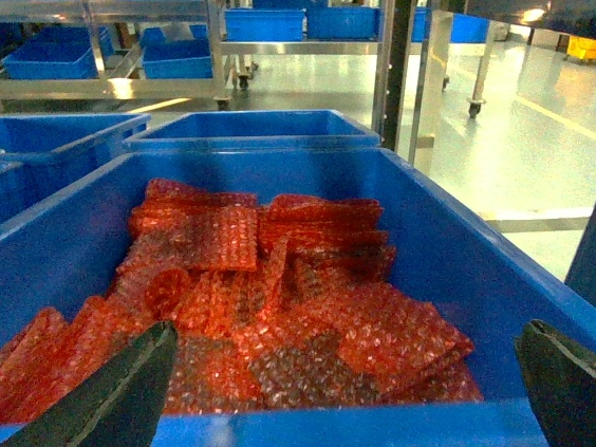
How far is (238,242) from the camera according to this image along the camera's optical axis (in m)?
0.439

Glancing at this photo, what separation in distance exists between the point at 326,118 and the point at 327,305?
30.06 inches

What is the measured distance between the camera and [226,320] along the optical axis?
0.342 m

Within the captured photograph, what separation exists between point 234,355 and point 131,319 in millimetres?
80

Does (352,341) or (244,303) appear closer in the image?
(352,341)

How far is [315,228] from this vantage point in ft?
1.603

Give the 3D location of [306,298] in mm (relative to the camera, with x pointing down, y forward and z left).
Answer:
(69, 388, -8)

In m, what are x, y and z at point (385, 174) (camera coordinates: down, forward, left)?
(-0.060, 0.531, -0.109)

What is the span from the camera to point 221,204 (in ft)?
1.750

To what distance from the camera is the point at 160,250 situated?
440 millimetres

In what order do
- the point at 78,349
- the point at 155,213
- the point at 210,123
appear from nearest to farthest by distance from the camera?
the point at 78,349
the point at 155,213
the point at 210,123

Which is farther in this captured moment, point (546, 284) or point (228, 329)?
point (228, 329)

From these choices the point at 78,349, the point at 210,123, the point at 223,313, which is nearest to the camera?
the point at 78,349

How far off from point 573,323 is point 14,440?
0.211 m

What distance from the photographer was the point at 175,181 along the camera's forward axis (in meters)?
0.539

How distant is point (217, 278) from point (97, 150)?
43.4 cm

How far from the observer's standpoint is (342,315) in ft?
1.014

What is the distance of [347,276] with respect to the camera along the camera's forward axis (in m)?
0.459

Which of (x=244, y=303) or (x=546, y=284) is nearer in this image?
(x=546, y=284)

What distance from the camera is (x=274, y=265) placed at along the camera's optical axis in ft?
1.340

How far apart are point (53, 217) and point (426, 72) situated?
2.271ft

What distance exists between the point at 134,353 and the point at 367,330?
22.8 centimetres

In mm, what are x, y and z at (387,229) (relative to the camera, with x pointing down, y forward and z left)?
(8, 505, -106)
